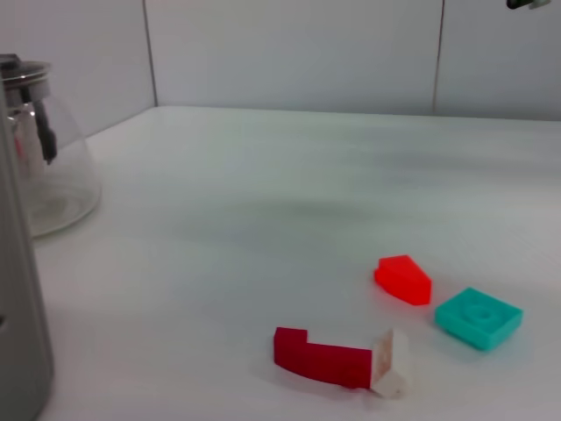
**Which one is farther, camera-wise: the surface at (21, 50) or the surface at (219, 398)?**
surface at (21, 50)

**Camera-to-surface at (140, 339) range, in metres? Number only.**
0.284

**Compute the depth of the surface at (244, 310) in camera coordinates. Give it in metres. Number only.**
0.307

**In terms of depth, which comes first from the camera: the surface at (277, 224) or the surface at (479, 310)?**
surface at (479, 310)

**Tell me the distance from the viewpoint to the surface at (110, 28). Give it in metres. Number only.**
0.668

